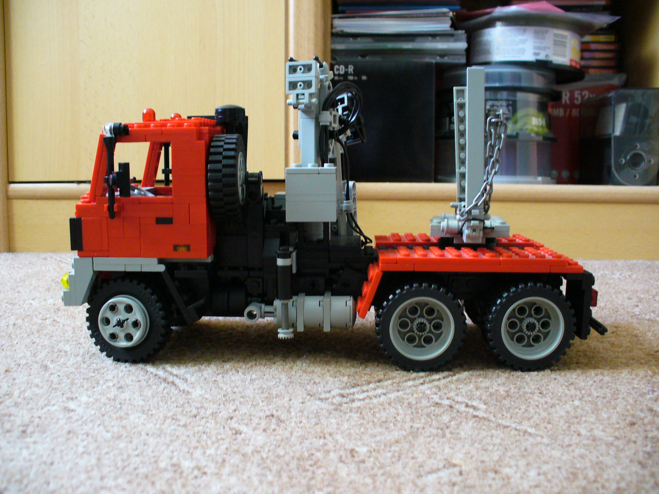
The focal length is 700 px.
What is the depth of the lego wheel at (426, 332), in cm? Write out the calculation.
Edge pixels: (375, 325), (466, 325)
Actual size: about 4.4 cm
Size in pixels = 466 - 375 = 91 px
Distance = focal length * actual size / size in pixels = 700 * 4.4 / 91 = 33.8 cm
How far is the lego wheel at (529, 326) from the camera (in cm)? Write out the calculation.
Edge pixels: (485, 326), (574, 326)
Actual size: about 4.3 cm
Size in pixels = 574 - 485 = 89 px
Distance = focal length * actual size / size in pixels = 700 * 4.3 / 89 = 33.8 cm
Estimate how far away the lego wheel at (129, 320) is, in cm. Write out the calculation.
Edge pixels: (85, 319), (170, 319)
Actual size: about 4.3 cm
Size in pixels = 170 - 85 = 85 px
Distance = focal length * actual size / size in pixels = 700 * 4.3 / 85 = 35.4 cm
